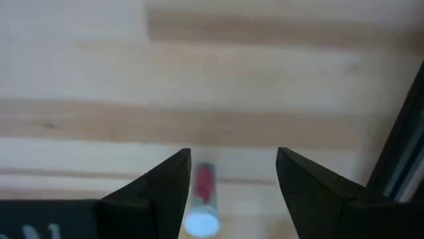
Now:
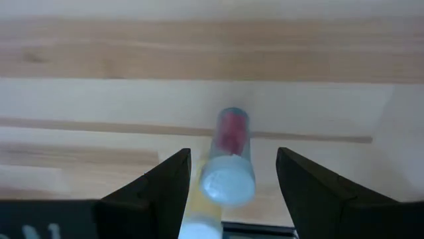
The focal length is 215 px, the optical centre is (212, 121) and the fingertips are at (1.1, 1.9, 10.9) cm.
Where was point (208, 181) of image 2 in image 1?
[188, 220]
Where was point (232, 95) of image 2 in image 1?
[204, 154]
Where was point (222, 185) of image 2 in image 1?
[197, 224]
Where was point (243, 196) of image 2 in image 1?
[211, 232]
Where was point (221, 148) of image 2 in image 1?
[196, 196]
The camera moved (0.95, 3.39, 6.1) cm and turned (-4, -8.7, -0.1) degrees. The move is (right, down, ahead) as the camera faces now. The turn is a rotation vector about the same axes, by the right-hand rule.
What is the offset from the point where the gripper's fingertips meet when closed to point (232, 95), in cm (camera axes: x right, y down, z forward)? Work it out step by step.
Same point in image 1: (204, 154)
Lens distortion: small
With the camera's turn undone = (204, 154) rotated by (4, 8.7, 0.1) degrees = (237, 139)
Shift in y = 139 − 95 = 44 px
Pixels from centre = 139 − 121 = 18 px
Depth = (focal length × move down − pixels from centre × move ahead) / shift = (215 × 3.39 − 18 × 6.1) / 44 = (728.85 − 109.8) / 44 = 619.05 / 44 = 14.1 cm
Right of the camera = (x − centre x) × depth / focal length = (232 − 212) × 14.1 / 215 = 1.3 cm
Down from the camera = (y − centre y) × depth / focal length = (95 − 121) × 14.1 / 215 = -1.7 cm
Offset = (right, down, depth) − fingertips = (1.3, -1.7, 14.1) − (1.1, 1.9, 10.9) = (0.2, -3.6, 3.2) cm
Would closing now pinch that exact spot? no
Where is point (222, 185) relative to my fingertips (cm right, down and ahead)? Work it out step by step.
Same point in image 1: (197, 224)
Lens distortion: small
With the camera's turn undone = (197, 224) rotated by (4, 8.7, 0.1) degrees = (230, 206)
Shift in y = 206 − 185 = 21 px
Pixels from centre = 206 − 121 = 85 px
Depth = (focal length × move down − pixels from centre × move ahead) / shift = (215 × 3.39 − 85 × 6.1) / 21 = (728.85 − 518.5) / 21 = 210.35 / 21 = 10.0 cm
Right of the camera = (x − centre x) × depth / focal length = (222 − 212) × 10.0 / 215 = 0.5 cm
Down from the camera = (y − centre y) × depth / focal length = (185 − 121) × 10.0 / 215 = 3.0 cm
Offset = (right, down, depth) − fingertips = (0.5, 3.0, 10.0) − (1.1, 1.9, 10.9) = (-0.6, 1.1, -0.9) cm
Would closing now pinch that exact spot? yes
